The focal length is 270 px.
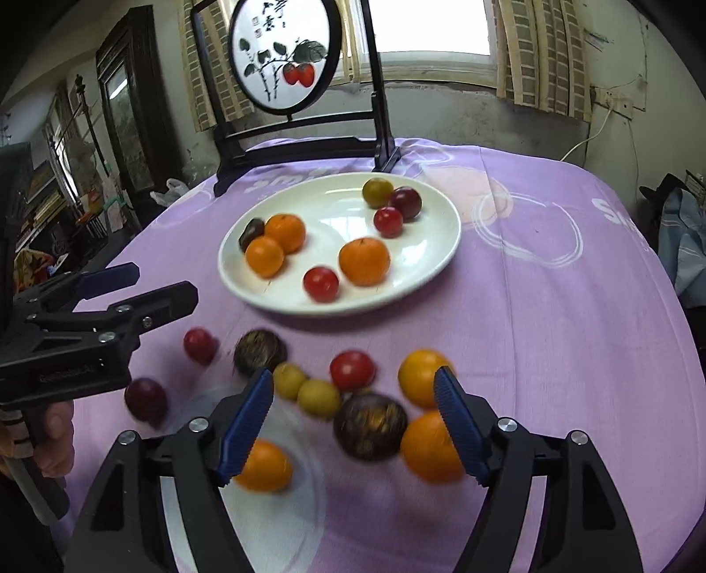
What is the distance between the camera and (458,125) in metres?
0.81

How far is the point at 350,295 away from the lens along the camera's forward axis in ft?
0.77

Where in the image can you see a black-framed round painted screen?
(283, 57)

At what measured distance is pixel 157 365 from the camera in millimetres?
216

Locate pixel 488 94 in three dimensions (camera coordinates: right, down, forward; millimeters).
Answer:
(477, -734, 671)

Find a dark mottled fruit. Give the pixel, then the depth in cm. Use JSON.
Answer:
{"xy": [369, 426], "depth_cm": 14.2}

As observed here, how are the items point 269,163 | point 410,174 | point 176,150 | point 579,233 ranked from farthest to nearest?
point 176,150
point 269,163
point 410,174
point 579,233

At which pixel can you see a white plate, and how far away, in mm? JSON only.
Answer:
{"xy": [424, 207], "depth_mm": 303}

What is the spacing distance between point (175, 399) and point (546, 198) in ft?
1.66

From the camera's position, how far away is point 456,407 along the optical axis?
8.8 centimetres

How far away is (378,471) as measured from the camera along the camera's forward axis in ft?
0.47

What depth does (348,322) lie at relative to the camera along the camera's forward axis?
0.734 feet

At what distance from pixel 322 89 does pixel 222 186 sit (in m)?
0.30

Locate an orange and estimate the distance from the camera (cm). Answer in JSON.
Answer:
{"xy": [264, 466], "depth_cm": 12.7}

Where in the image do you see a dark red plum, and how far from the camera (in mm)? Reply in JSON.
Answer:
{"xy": [146, 399], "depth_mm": 162}

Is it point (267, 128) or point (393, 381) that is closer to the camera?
point (393, 381)

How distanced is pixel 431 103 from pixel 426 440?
1.07 m

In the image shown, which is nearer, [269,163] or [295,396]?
[295,396]

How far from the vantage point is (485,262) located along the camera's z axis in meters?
0.24

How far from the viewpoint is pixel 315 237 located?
305 mm

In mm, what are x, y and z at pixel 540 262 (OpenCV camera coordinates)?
(190, -39, 229)

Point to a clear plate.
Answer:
(338, 195)

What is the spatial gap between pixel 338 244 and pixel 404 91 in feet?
2.92
